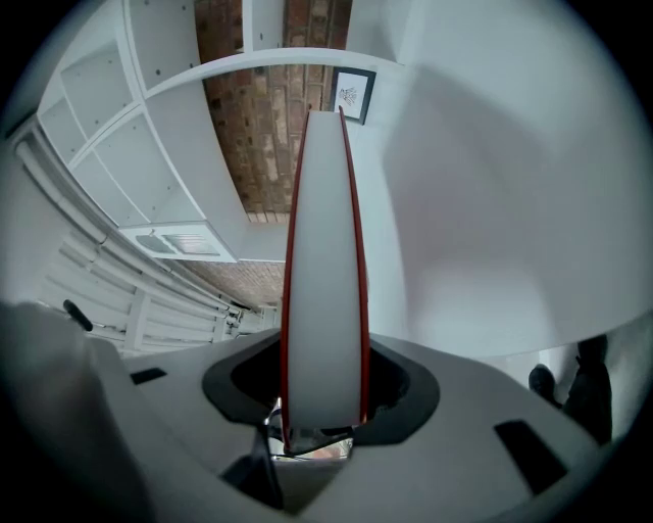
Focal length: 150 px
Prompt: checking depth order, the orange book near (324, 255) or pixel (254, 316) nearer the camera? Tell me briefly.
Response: It's the orange book near (324, 255).

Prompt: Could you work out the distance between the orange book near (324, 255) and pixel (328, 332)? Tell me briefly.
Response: ~0.04 metres

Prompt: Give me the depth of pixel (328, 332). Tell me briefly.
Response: 0.08 metres.

